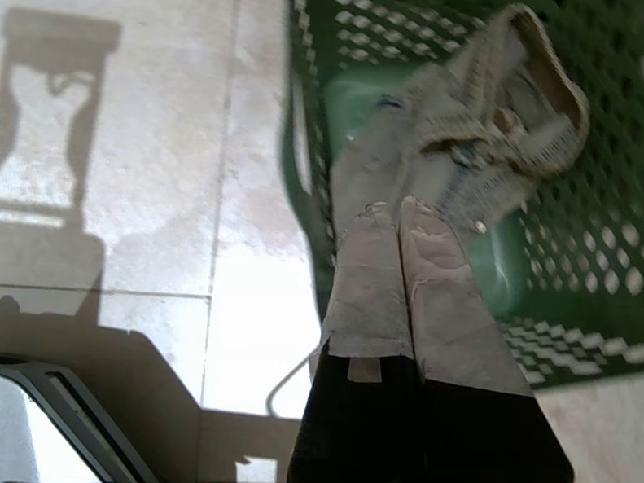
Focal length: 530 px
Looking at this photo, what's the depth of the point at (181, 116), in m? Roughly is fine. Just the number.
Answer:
0.68
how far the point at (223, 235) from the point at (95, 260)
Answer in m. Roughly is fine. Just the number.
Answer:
0.16
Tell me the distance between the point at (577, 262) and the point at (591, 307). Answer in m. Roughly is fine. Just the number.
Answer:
0.05
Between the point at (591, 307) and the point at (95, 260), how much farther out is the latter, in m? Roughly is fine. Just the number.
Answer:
0.20
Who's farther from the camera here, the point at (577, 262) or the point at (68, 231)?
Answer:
point at (68, 231)
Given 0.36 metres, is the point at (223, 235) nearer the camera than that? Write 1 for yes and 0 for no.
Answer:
0
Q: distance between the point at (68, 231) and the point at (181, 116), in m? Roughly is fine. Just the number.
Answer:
0.20
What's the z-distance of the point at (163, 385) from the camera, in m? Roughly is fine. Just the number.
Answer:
0.64
